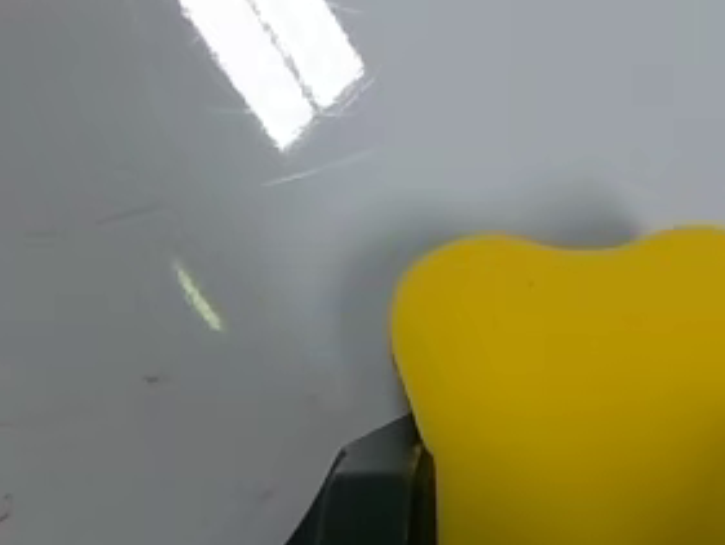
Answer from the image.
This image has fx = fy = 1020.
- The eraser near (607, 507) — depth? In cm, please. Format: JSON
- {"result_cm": 7.9}
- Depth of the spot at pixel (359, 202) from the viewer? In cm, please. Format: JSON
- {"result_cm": 10.5}
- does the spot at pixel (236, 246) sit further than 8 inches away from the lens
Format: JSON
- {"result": false}
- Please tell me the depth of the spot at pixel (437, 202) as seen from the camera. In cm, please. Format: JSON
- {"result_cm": 10.6}
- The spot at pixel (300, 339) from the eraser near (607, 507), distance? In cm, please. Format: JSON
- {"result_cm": 3.7}
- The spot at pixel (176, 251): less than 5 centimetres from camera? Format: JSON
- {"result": false}
